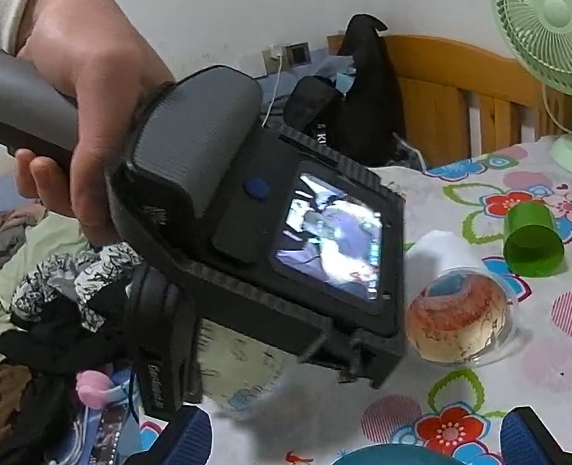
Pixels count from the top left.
depth from camera for the point at (368, 219)
I need it in inches. Roughly is fine. Format: JSON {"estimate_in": 7}
Quick sanity check: the point at (309, 60) more than 35 in out from the camera? Format: JSON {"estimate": true}
How far away from the viewer does the point at (189, 103) sit in inches? Roughly is fine. Format: JSON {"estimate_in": 6}
Report the depth value at the point at (14, 219). I need it in inches. Roughly is fine. Format: JSON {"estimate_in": 45}
Is the gap between the camera and the point at (413, 163) smaller than 18 in? Format: JSON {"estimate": false}
Which sits closer to the camera, the point at (393, 208) or the point at (382, 11), in this frame? Format: JSON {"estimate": "point at (393, 208)"}
